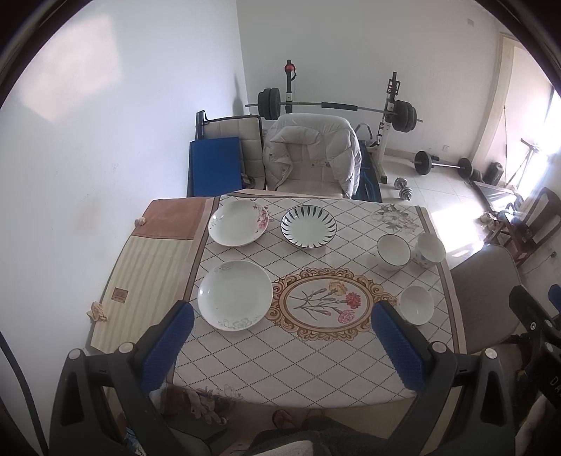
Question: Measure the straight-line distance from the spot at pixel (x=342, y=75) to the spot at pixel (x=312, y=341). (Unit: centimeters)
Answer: 232.3 centimeters

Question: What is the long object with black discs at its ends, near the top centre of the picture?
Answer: A barbell on a rack

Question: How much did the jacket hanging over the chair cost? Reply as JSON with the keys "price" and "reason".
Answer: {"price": null, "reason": "The photo does not show what the jacket cost."}

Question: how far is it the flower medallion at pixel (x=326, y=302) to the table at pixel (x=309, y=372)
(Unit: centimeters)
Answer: 19.6 centimeters

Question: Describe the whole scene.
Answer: A table with a tiled-pattern cover and a floral design in the middle stands in a white-walled room, with several white plates and cups on it. Behind it are a chair with a light jacket over its back and a rack holding a barbell. Dark gripper parts with blue pads show at the lower edges of the picture.

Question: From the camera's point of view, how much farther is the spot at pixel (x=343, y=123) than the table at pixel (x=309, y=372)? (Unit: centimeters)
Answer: 60.2 centimeters

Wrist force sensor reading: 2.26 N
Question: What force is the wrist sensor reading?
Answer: The wrist force sensor reads 2.26 N.

